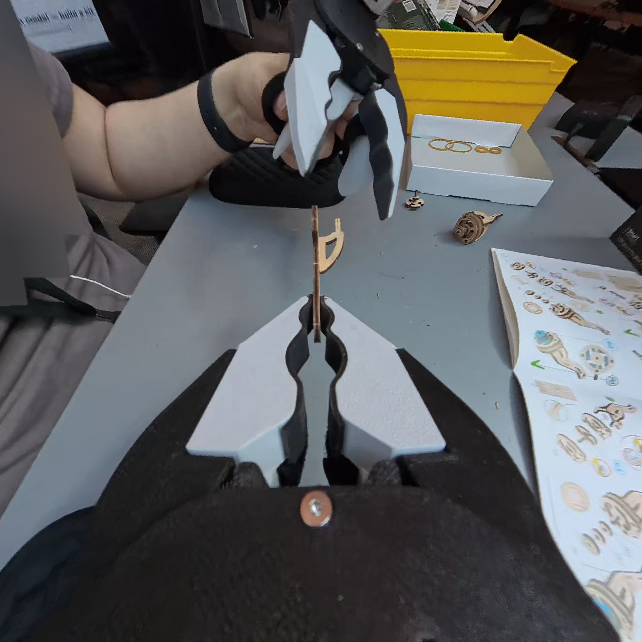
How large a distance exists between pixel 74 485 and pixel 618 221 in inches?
23.27

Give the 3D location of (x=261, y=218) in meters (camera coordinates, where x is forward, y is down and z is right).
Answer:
(0.327, -0.125, -0.072)

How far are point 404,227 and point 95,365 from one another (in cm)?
33.2

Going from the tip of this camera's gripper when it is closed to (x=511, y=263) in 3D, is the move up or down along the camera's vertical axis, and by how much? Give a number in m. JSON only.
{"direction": "up", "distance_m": 0.046}

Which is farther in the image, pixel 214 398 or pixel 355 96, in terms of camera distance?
pixel 355 96

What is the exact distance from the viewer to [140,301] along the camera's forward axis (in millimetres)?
250

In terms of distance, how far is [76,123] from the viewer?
11.19 inches

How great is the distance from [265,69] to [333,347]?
25.9 centimetres

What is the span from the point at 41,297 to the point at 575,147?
76.2 cm

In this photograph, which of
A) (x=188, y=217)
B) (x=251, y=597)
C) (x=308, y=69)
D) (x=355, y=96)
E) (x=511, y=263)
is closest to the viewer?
(x=251, y=597)

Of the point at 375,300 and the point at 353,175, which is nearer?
the point at 353,175

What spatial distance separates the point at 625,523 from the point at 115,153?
1.757ft

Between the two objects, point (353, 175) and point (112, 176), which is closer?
point (353, 175)

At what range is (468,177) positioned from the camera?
0.338 meters

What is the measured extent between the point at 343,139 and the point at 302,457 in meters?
0.246

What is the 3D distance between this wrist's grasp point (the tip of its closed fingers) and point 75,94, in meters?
0.368

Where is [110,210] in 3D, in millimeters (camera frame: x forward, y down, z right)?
(791, -323, -617)

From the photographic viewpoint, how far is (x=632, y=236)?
0.287 meters

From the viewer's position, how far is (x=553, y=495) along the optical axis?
16.0cm

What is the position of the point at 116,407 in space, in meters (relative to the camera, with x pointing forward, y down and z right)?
(0.193, 0.062, -0.146)

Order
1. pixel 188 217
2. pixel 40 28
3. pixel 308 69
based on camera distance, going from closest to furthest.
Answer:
1. pixel 308 69
2. pixel 188 217
3. pixel 40 28

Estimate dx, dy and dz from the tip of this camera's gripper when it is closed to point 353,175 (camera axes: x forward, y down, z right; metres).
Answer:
(0.060, -0.102, 0.027)

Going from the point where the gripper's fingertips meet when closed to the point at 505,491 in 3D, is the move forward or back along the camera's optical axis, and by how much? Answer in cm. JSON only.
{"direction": "back", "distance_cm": 9.7}

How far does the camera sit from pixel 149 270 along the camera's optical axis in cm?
27.2

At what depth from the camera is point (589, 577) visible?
140 millimetres

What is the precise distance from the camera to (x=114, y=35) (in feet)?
1.916

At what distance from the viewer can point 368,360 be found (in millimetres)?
91
